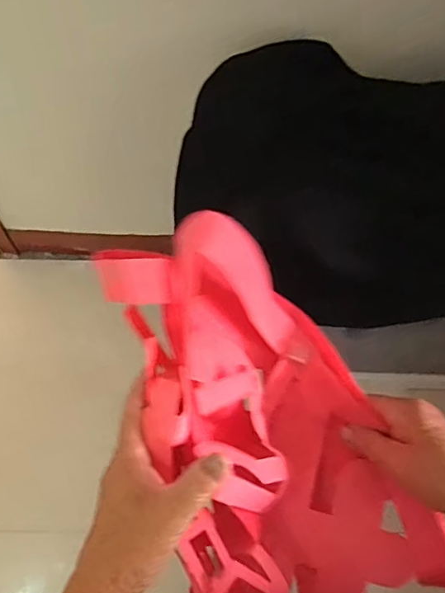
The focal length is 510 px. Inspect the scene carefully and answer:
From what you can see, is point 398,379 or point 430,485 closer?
point 430,485

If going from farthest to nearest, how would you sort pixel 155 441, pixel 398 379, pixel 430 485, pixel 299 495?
1. pixel 398 379
2. pixel 299 495
3. pixel 430 485
4. pixel 155 441

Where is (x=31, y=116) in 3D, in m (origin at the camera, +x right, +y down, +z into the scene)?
(-0.449, -0.417, 1.216)

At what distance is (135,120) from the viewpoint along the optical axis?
1.279m

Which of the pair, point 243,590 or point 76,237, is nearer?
point 243,590

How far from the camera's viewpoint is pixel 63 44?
45.90 inches

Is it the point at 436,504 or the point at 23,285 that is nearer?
the point at 436,504

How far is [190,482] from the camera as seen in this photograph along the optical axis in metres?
0.305

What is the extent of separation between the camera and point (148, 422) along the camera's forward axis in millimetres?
349

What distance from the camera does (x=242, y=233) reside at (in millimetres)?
375

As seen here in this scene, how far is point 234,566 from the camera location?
360mm

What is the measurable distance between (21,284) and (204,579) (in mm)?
1292

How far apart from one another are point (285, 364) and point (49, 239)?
1.164 m

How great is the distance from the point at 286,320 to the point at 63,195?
41.28 inches

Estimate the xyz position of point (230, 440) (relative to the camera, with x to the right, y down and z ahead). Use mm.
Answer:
(7, 123, 422)

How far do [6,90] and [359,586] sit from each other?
1.196 meters

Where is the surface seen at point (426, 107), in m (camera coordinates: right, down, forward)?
(0.333, -0.306, 0.871)

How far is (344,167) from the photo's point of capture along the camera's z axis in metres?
0.959

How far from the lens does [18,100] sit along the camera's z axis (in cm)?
118.3

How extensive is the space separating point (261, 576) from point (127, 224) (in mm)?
1161

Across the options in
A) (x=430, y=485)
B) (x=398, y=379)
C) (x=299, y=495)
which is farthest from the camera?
(x=398, y=379)

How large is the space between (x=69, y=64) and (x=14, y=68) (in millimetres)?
120

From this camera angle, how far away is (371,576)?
40.9 cm
